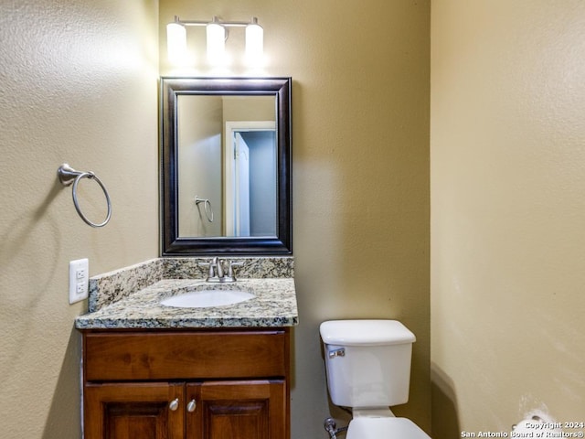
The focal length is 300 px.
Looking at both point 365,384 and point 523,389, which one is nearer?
point 523,389

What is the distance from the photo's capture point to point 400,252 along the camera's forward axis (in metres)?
1.49

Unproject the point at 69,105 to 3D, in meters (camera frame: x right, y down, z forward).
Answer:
(-0.64, -0.33, 0.87)

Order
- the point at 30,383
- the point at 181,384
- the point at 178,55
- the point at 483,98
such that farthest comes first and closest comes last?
1. the point at 178,55
2. the point at 483,98
3. the point at 181,384
4. the point at 30,383

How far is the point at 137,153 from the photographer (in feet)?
4.16

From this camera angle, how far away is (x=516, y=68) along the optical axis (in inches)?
36.2

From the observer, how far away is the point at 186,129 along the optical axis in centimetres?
149

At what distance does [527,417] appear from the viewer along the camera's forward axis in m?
0.88

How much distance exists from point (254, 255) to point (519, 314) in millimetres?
1050

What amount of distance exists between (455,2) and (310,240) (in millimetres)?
1198

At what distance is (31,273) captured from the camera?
746 mm

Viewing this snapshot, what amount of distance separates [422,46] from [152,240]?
1.61 metres

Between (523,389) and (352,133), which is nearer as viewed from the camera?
(523,389)

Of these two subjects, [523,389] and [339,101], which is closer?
[523,389]

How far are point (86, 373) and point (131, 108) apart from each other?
0.96 m

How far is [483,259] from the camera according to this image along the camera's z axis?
1091 millimetres

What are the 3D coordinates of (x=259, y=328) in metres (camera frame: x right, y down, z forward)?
(-0.10, 0.34, 0.93)

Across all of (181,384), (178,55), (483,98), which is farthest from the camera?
(178,55)

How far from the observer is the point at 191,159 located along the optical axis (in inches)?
58.9

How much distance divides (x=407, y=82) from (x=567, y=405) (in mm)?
1357

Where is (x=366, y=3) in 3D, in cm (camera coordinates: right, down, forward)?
(37, -106, 148)

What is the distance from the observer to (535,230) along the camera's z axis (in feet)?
2.81

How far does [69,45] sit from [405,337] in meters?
1.54
